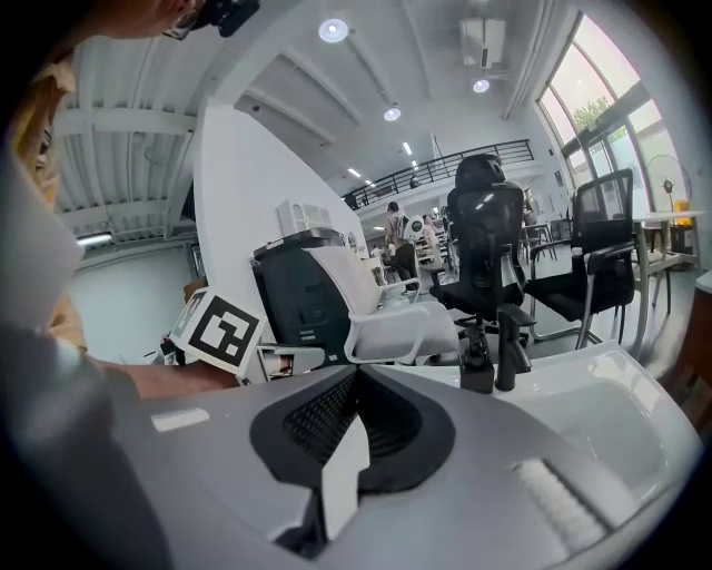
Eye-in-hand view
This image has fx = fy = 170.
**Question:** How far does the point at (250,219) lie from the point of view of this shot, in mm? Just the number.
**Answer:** 1819

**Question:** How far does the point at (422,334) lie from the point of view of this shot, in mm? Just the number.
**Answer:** 540

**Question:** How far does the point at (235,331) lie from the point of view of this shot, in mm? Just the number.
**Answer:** 132

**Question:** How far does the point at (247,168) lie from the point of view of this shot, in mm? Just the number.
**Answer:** 1788

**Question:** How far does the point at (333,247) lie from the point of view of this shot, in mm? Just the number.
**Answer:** 869

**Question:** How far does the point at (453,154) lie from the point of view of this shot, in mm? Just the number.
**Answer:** 4017

